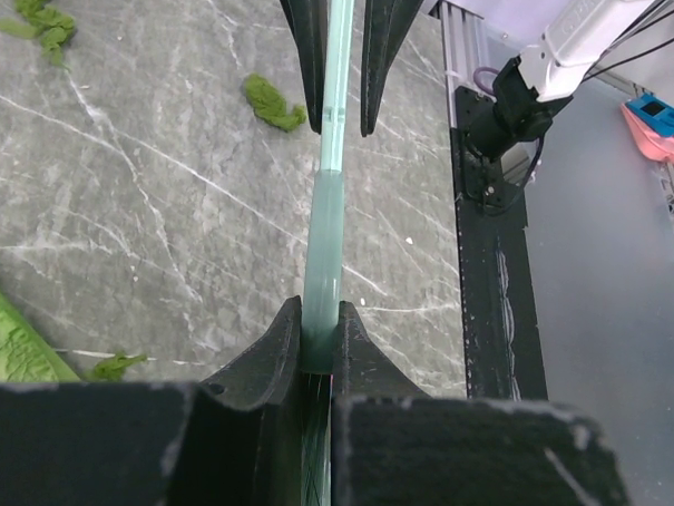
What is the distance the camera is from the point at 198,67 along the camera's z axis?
501mm

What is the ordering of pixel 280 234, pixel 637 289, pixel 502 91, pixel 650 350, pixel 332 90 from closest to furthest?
pixel 332 90, pixel 280 234, pixel 502 91, pixel 650 350, pixel 637 289

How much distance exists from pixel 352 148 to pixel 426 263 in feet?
0.557

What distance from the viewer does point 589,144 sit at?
30.42 inches

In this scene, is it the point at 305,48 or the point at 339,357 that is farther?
the point at 305,48

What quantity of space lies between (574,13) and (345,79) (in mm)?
409

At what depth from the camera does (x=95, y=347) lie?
14.19 inches

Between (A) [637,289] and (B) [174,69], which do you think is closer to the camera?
(B) [174,69]

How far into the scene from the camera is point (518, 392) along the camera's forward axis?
510 mm

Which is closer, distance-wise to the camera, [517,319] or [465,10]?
[517,319]

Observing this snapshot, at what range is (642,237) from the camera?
733mm

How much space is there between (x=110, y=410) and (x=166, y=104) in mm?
495

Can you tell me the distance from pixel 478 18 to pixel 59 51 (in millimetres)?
665

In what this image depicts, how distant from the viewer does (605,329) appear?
613 millimetres

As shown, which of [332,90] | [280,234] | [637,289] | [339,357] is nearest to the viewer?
[339,357]

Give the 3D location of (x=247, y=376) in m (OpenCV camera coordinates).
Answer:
(-0.017, 0.024, 0.084)

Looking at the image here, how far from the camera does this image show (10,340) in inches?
11.28

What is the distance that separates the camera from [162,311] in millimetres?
391

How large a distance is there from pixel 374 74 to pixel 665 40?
3.277 feet

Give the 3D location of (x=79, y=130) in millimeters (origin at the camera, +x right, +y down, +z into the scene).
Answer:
(-247, -117, 421)

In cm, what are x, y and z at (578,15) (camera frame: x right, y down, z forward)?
(24.0, -23.6, 42.9)

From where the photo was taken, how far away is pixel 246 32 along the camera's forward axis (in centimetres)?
54.9

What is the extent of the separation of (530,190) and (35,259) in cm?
63.0
